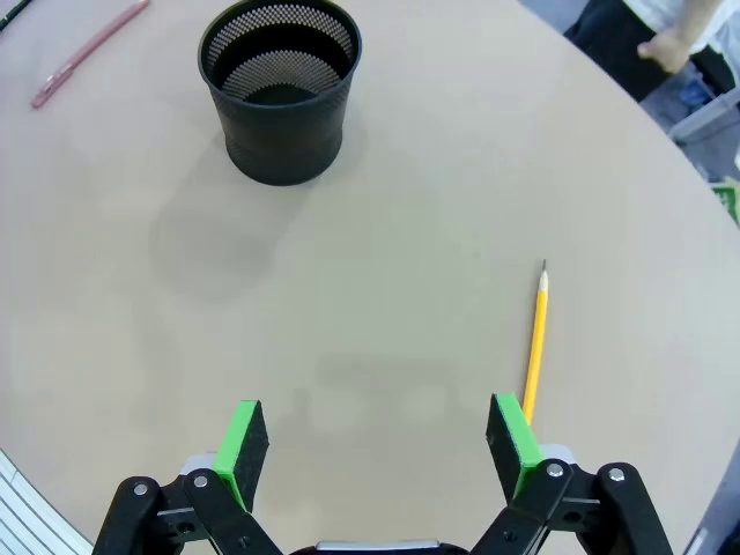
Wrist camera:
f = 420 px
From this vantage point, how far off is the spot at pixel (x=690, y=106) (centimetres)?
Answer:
157.0
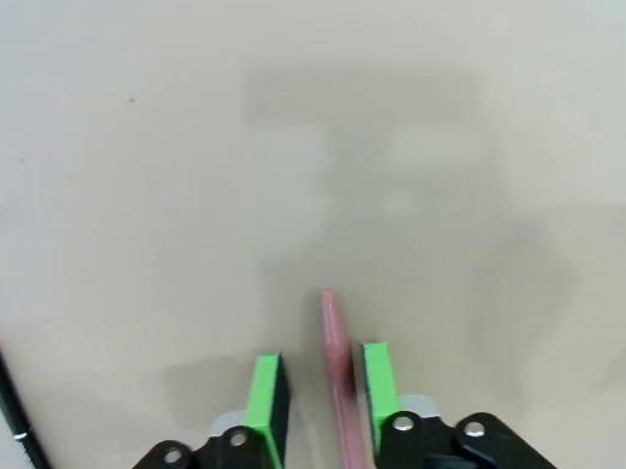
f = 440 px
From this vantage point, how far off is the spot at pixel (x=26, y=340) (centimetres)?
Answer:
16.5
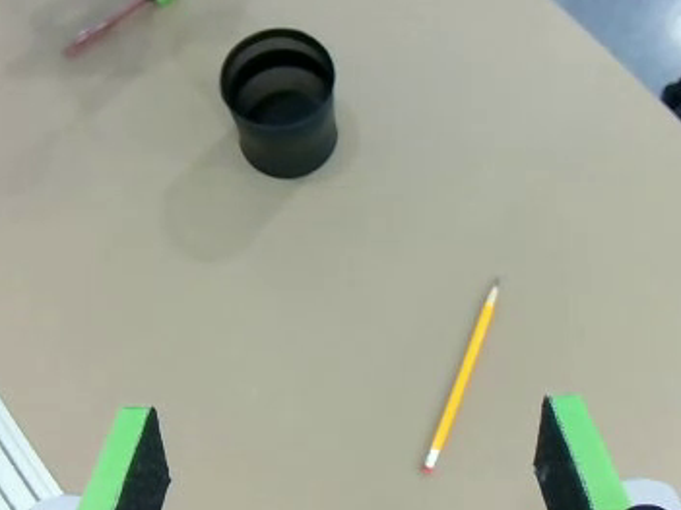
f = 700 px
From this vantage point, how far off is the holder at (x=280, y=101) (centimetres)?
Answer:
55.7
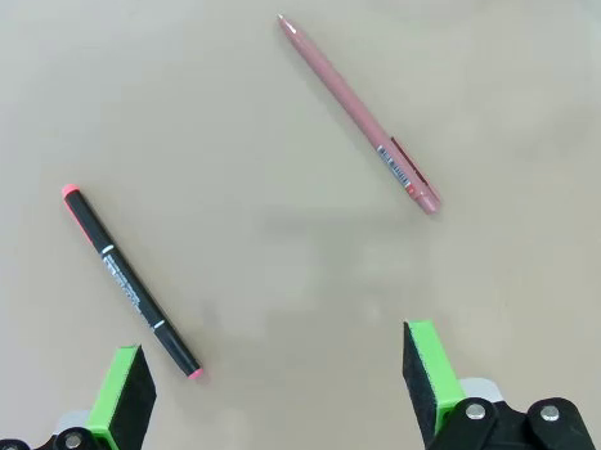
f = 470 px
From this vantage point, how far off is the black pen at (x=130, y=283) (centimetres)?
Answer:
24.6
